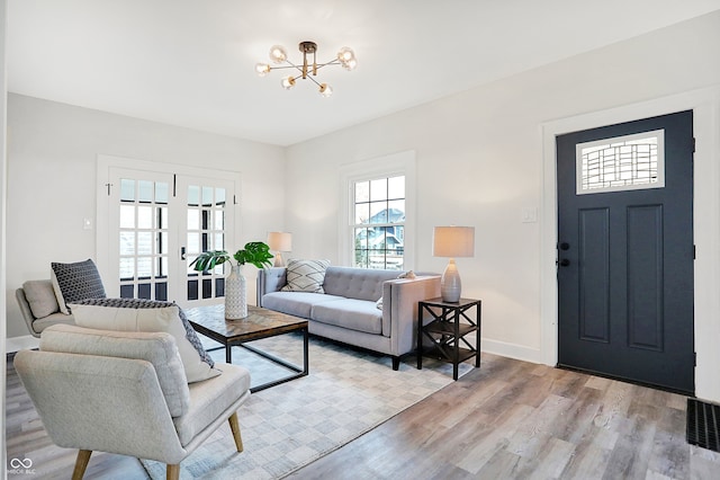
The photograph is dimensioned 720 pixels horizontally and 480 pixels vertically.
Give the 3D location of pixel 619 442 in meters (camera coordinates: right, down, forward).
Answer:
(1.39, 1.08, 1.98)

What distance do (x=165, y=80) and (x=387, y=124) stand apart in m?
2.38

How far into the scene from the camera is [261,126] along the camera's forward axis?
195 inches

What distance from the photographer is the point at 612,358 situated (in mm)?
2891

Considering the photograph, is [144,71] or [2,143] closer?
[2,143]

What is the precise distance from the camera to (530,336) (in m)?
3.28

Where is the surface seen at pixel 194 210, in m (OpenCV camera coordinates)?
(-2.24, -0.40, 5.00)

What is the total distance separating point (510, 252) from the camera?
3404 mm

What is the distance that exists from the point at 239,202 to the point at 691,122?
4.98 meters

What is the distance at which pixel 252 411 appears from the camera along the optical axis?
2311mm

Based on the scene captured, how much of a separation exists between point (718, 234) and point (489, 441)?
6.67ft

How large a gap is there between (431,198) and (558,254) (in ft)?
4.52

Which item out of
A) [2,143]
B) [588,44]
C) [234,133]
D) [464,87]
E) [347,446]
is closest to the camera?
[2,143]

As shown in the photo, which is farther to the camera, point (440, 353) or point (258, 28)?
point (440, 353)

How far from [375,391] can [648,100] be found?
9.45 ft

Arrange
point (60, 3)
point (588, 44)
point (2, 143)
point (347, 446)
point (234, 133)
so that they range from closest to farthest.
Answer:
1. point (2, 143)
2. point (347, 446)
3. point (60, 3)
4. point (588, 44)
5. point (234, 133)

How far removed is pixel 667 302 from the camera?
104 inches

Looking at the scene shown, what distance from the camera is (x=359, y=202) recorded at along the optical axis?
16.3 ft

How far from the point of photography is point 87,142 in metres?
4.17

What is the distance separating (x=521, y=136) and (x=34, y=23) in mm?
3810

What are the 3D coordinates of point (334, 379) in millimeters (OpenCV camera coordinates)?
(-194, 1067, 2844)

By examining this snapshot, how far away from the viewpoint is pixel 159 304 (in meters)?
1.56

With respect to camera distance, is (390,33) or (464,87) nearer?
(390,33)
